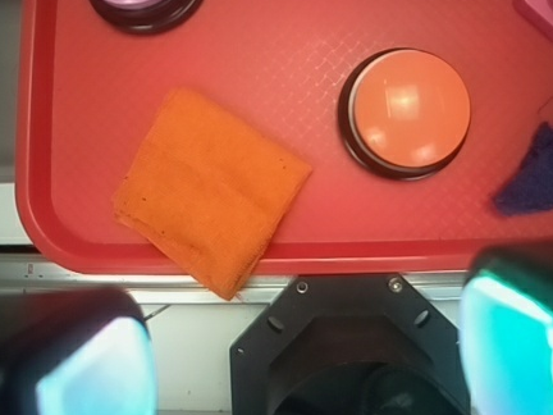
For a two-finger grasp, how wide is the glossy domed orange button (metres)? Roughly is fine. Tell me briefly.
It's about 0.07m across.
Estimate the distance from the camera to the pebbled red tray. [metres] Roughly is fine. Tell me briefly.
Around 0.29m.
